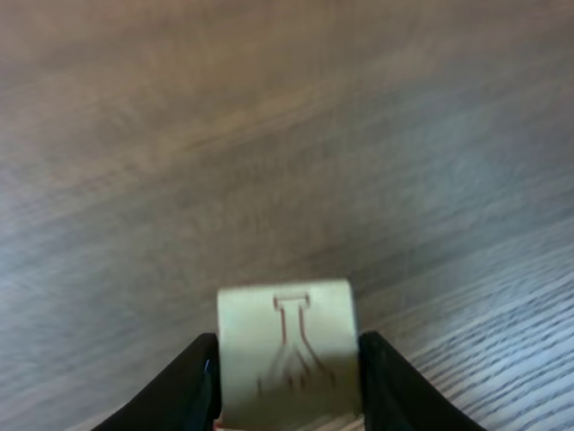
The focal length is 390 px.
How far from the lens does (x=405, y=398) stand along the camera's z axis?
6.3 cm

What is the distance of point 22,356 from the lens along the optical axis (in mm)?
149

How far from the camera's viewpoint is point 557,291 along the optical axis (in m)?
0.190

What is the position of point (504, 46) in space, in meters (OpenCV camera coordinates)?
(0.105, -0.082, 0.185)

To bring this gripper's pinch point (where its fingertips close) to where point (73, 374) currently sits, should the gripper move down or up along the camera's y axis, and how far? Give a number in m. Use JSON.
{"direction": "down", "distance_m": 0.028}

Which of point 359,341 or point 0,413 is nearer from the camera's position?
point 359,341

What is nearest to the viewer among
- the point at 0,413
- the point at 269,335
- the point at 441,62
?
the point at 269,335

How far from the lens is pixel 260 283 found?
16.5 centimetres

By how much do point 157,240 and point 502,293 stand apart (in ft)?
0.529

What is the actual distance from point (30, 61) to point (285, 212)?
0.115 meters

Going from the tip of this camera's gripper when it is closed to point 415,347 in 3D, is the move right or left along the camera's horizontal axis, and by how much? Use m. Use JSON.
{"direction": "right", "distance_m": 0.059}

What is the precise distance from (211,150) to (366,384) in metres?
0.111

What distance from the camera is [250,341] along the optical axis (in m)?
0.082

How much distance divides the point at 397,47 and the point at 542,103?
0.080m

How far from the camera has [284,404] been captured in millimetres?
81

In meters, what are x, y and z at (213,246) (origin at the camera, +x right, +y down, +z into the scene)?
(-0.030, 0.013, 0.161)

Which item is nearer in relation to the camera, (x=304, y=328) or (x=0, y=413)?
(x=304, y=328)

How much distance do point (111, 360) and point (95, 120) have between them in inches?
3.77

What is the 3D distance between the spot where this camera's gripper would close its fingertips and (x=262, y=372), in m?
0.015

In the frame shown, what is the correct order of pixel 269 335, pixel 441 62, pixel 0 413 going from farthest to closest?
1. pixel 441 62
2. pixel 0 413
3. pixel 269 335

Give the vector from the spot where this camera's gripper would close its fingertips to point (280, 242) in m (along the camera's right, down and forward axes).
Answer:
(-0.003, -0.023, 0.071)

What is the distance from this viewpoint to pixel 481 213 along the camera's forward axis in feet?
0.598

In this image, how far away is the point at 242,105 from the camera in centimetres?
16.4

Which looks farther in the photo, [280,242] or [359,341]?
[280,242]

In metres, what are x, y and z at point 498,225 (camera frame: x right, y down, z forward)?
(0.101, 0.005, 0.184)

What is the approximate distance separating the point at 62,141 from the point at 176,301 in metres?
0.077

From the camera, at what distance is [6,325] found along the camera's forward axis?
0.148m
